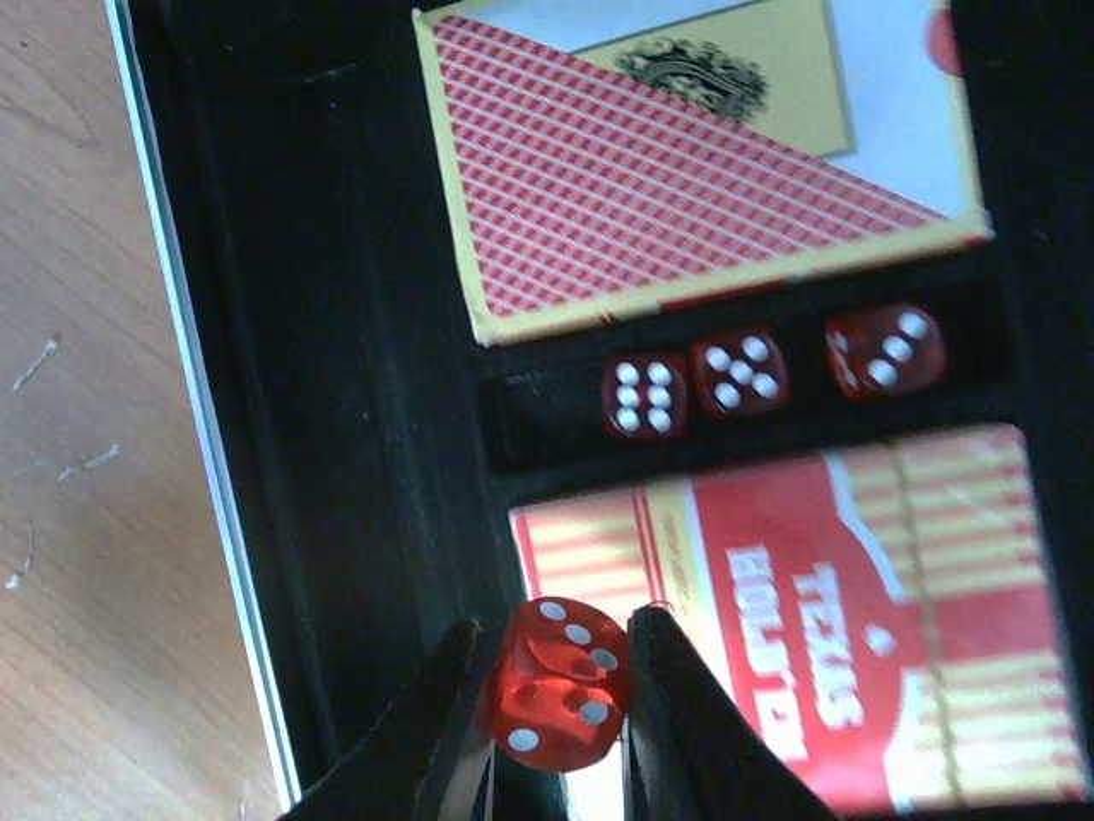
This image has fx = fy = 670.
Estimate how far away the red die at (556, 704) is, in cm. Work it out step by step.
Physical size ≈ 2.2 cm
Edge pixels: (538, 767), (585, 604)
Size in pixels = √((585 − 538)² + (767 − 604)²) = 170 px
Depth = focal length × physical size ÷ size in pixels = 670 × 2.2 ÷ 170 = 8.7 cm
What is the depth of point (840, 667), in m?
0.118
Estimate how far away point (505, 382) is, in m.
0.136
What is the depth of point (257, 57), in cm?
13.8
